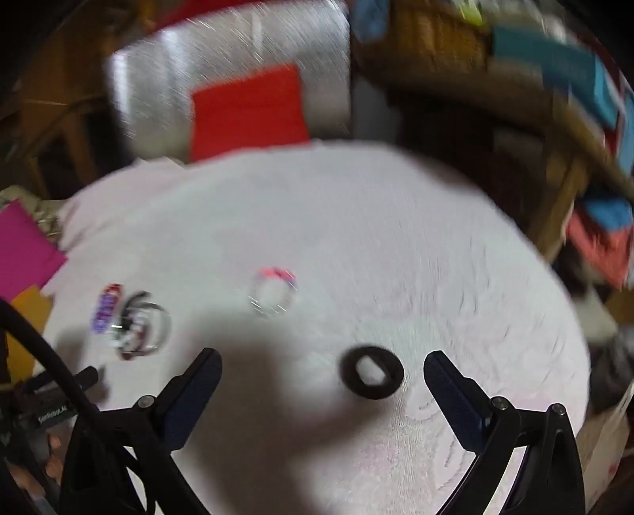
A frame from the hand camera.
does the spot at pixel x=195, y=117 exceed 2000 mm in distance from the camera nope
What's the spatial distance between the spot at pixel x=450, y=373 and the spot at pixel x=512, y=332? approximately 197 mm
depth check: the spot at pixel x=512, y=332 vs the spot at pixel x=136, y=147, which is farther the spot at pixel x=136, y=147
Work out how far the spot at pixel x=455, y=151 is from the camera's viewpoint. approximately 673 mm
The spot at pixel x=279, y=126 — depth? approximately 667 mm
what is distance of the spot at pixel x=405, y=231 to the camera approximately 316 mm
